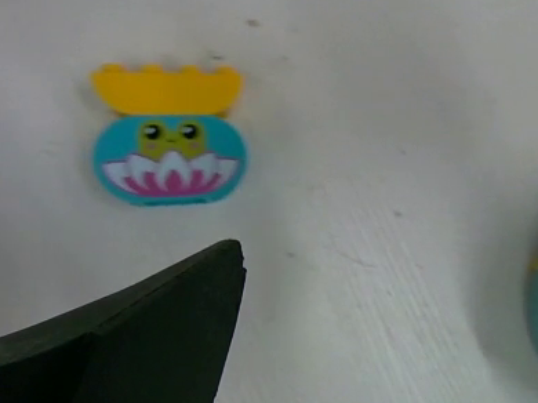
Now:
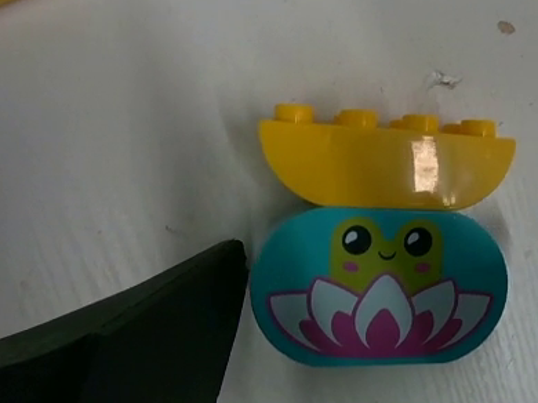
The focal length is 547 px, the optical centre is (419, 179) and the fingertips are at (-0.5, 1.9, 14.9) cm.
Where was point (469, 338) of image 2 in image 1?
[227, 183]
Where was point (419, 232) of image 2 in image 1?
[191, 127]
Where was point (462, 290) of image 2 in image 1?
[220, 157]
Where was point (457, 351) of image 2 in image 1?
[221, 191]
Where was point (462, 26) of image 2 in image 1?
[224, 24]
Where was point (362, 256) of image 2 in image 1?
[156, 140]
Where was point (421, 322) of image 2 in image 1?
[196, 175]
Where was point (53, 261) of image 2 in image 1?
out of view
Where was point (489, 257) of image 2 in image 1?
[235, 141]
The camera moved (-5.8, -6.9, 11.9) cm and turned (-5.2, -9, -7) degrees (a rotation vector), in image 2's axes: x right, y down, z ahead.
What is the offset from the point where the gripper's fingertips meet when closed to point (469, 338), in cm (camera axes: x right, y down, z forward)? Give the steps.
Match in image 1: (227, 183)
Lens distortion: small
With the camera's turn undone = (227, 183) rotated by (5.2, 9, 7) degrees = (322, 117)
Disparity in y = 117 - 338 = -221 px
Pixels from centre = 117 - 179 = -62 px
Depth = (focal length × move down - pixels from centre × move ahead) / disparity = (547 × (-6.9) - (-62) × 11.9) / (-221) = (-3774.3 - (-737.8)) / (-221) = -3036.5 / (-221) = 13.7 cm
Right of the camera = (x - centre x) × depth / focal length = (469 - 419) × 13.7 / 547 = 1.3 cm
Down from the camera = (y - centre y) × depth / focal length = (338 - 179) × 13.7 / 547 = 4.0 cm
Offset = (right, down, depth) - fingertips = (1.3, 4.0, 13.7) - (-0.5, 1.9, 14.9) = (1.8, 2.1, -1.2) cm
Would the fingertips close on that exact spot? yes
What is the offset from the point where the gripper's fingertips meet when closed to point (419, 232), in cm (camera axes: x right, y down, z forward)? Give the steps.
Match in image 1: (191, 127)
Lens distortion: small
With the camera's turn undone = (191, 127) rotated by (5.2, 9, 7) degrees = (294, 59)
Disparity in y = 59 - 232 = -173 px
Pixels from centre = 59 - 179 = -120 px
Depth = (focal length × move down - pixels from centre × move ahead) / disparity = (547 × (-6.9) - (-120) × 11.9) / (-173) = (-3774.3 - (-1428)) / (-173) = -2346.3 / (-173) = 13.6 cm
Right of the camera = (x - centre x) × depth / focal length = (419 - 419) × 13.6 / 547 = 0.0 cm
Down from the camera = (y - centre y) × depth / focal length = (232 - 179) × 13.6 / 547 = 1.3 cm
Offset = (right, down, depth) - fingertips = (0.0, 1.3, 13.6) - (-0.5, 1.9, 14.9) = (0.5, -0.6, -1.3) cm
Would the fingertips close on that exact spot? maybe
